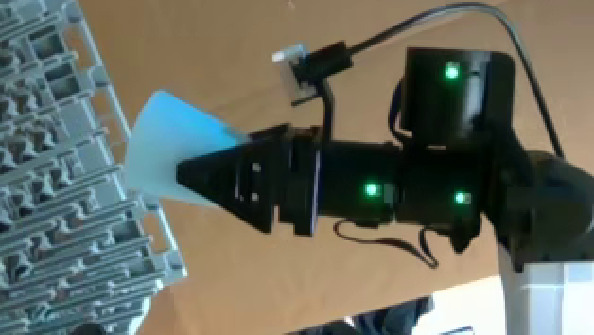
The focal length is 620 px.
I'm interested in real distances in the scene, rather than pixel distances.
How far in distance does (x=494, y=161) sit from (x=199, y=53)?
61.6 cm

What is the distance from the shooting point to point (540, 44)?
923 mm

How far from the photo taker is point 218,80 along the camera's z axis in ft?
3.146

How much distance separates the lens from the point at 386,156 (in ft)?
1.439

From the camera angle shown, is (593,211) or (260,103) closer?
(593,211)

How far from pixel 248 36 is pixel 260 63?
0.146 feet

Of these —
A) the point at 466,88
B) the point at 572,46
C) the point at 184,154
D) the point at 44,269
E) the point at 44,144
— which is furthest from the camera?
the point at 572,46

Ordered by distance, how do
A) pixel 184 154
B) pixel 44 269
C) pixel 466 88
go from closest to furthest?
pixel 466 88 < pixel 184 154 < pixel 44 269

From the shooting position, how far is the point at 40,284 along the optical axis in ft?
2.117

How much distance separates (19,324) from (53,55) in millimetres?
413

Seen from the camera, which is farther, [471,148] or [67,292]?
[67,292]

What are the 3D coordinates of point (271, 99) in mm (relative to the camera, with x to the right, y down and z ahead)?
(-43, -107, 964)

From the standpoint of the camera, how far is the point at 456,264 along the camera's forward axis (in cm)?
99.3

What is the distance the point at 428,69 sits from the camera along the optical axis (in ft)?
1.375

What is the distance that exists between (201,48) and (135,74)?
0.117 m

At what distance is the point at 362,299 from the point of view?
104.6 cm

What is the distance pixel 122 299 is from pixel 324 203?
0.416 metres

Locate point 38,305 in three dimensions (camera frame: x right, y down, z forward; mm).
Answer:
(-281, 151, 643)

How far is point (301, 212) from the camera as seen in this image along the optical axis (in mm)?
420

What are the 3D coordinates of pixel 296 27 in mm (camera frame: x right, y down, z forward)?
(-4, -212, 931)

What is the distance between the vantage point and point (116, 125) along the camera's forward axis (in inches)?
33.12

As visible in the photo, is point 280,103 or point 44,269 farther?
point 280,103

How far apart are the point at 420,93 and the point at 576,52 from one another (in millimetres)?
596
